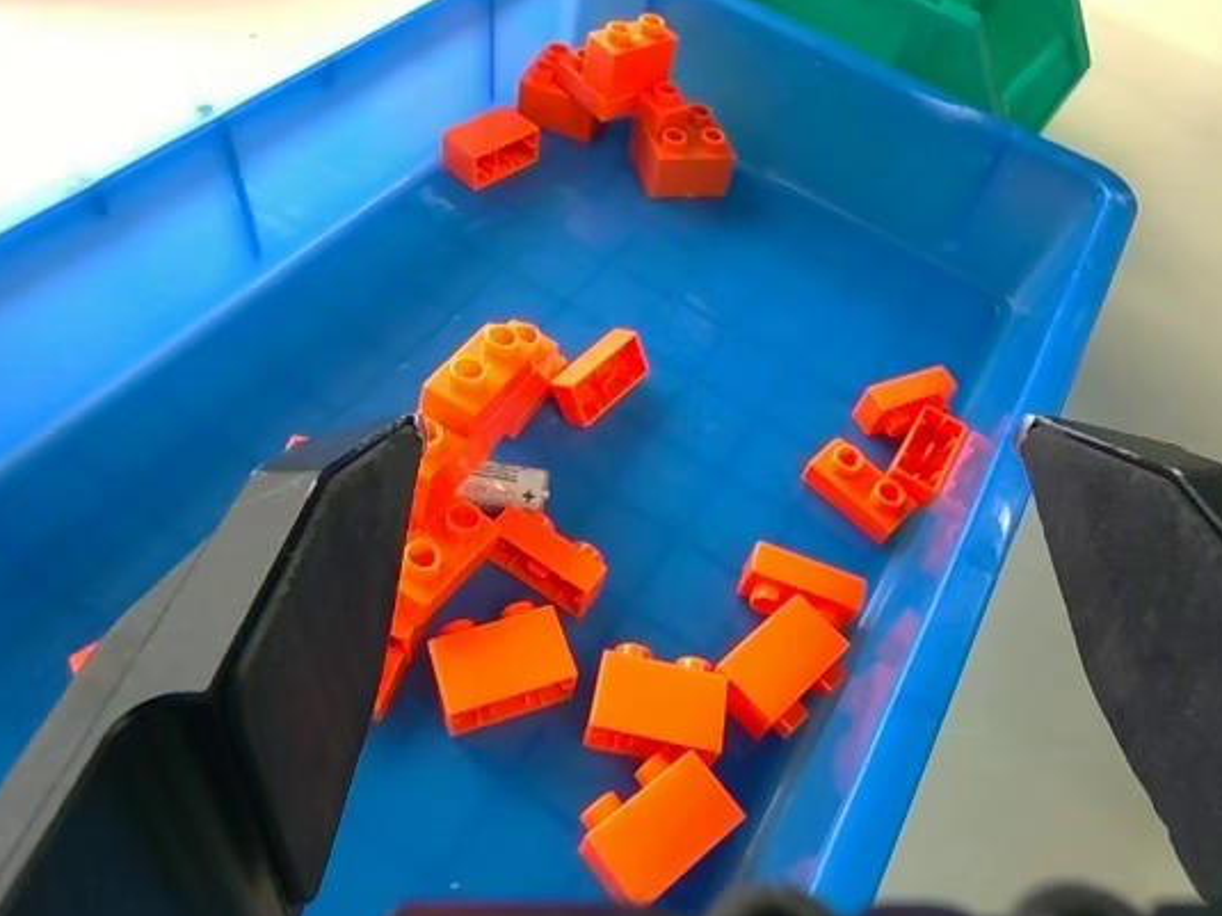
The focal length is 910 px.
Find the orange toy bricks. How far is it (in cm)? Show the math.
Position in the image: (658, 702)
Opposite edges: (594, 694), (725, 713)
Apparent size = sqrt((725 - 594)**2 + (713 - 694)**2) = 132 px
True size ~ 2.9 cm
Distance from the camera = focal length * true size / apparent size = 910 * 2.9 / 132 = 20.0 cm
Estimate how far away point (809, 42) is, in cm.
30.4
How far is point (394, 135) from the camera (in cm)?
28.4
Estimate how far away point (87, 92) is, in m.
0.300
